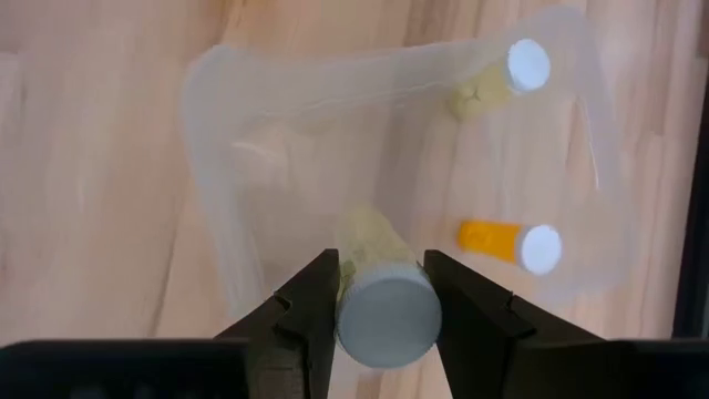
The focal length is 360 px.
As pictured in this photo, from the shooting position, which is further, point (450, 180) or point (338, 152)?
point (450, 180)

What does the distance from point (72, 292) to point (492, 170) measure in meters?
0.28

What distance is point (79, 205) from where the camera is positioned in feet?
0.64

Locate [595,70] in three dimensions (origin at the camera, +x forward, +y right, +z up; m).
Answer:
(0.297, 0.204, 0.110)

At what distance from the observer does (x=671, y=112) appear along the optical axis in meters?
0.32

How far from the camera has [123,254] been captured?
0.20 m

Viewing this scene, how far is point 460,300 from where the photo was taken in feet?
0.26

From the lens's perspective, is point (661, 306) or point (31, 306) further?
point (661, 306)

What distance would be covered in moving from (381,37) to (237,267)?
0.18m

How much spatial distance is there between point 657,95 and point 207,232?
1.266 feet

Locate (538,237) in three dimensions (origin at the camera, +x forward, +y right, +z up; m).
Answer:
(0.195, 0.102, -0.019)

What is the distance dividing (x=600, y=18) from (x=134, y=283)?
40.1 centimetres

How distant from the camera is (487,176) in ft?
0.87

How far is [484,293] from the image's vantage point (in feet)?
0.25

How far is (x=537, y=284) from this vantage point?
0.28 meters

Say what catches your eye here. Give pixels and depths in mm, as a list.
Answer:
- pale bottle [504,78]: 200 mm
- medicine bottle [382,316]: 85 mm
- orange bottle [510,244]: 202 mm

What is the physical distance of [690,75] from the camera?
32.4 cm
